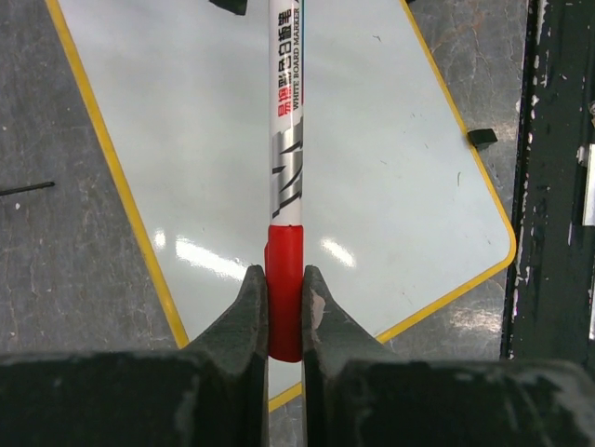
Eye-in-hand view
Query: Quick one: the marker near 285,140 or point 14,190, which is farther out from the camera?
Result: point 14,190
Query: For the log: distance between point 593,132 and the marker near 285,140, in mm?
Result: 347
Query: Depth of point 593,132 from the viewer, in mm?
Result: 343
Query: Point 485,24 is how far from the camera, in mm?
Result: 363
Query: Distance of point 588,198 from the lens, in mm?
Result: 344
